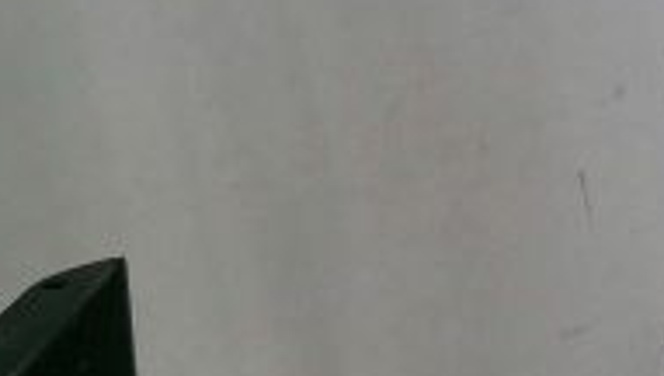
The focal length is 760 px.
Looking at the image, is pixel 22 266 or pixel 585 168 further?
pixel 585 168

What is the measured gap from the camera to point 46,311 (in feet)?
0.275

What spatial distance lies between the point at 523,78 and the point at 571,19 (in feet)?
0.074

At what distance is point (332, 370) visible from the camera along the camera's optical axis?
0.207m

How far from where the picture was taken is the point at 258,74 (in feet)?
0.689

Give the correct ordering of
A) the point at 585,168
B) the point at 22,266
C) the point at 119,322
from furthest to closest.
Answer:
1. the point at 585,168
2. the point at 22,266
3. the point at 119,322

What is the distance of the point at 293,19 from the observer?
0.212m

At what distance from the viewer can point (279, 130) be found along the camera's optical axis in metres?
0.210

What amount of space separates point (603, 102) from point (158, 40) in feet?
0.415

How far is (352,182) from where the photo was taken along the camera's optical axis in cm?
21.1

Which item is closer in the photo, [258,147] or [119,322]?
[119,322]

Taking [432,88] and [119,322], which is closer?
[119,322]

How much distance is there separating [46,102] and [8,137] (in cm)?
1.4

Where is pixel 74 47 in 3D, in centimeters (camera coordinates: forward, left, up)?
(20.5, 6.8, 3.7)

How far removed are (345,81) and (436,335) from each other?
0.247 feet

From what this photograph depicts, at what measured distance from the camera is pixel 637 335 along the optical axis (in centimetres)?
21.8

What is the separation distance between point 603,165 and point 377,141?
67 mm

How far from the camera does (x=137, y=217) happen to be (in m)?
0.203

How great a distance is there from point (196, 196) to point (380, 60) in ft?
0.207

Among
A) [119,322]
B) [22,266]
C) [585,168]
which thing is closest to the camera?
[119,322]

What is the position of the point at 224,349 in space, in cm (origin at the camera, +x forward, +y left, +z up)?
(20.3, 2.9, -4.4)

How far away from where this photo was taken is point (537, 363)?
21.4 centimetres

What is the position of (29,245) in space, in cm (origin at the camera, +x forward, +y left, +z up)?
(20.0, 8.0, -1.5)
